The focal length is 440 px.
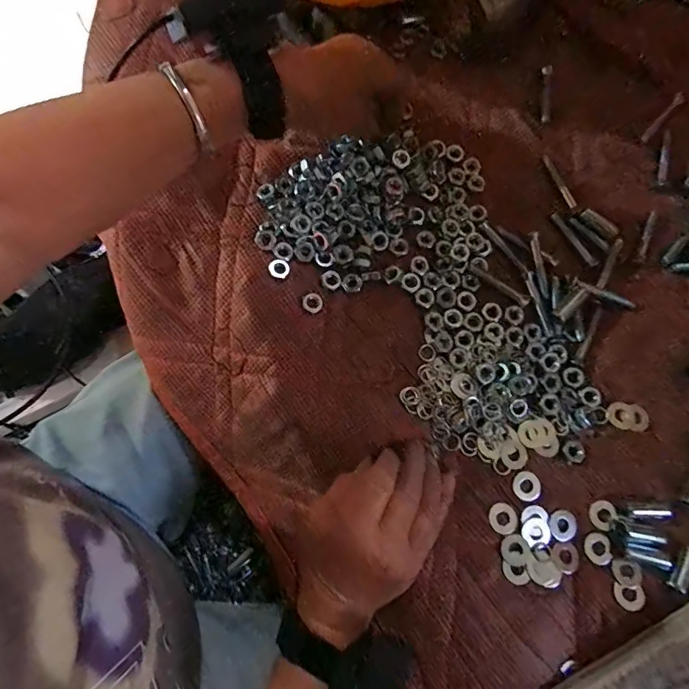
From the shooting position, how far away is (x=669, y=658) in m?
0.288

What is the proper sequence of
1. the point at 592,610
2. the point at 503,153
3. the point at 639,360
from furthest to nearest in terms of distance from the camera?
the point at 503,153 → the point at 639,360 → the point at 592,610

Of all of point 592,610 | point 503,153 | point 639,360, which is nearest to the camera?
point 592,610

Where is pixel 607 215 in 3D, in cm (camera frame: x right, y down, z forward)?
(22.9, -11.3, 37.9)

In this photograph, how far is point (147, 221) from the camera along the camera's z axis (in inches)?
14.12

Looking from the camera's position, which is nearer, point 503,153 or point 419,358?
point 419,358

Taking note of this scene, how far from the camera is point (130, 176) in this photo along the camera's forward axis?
0.265 metres

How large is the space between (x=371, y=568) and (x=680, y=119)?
0.461 metres

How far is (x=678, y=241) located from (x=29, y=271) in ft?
1.626

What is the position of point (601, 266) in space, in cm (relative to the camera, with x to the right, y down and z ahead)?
(21.8, -6.6, 37.1)

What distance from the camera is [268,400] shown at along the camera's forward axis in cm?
36.4

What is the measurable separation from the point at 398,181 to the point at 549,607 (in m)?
0.346

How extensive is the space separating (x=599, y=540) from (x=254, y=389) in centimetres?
29.2

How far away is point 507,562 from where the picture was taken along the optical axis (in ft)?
1.032

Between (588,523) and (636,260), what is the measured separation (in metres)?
0.220

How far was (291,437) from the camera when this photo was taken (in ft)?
1.170

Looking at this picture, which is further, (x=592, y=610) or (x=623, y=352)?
(x=623, y=352)

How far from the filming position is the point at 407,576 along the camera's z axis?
0.296 m

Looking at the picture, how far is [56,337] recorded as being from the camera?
1.848 ft

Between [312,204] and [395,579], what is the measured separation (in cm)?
29.1

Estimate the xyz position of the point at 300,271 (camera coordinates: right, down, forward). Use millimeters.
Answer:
(-37, -60, 362)

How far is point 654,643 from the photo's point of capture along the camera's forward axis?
295mm
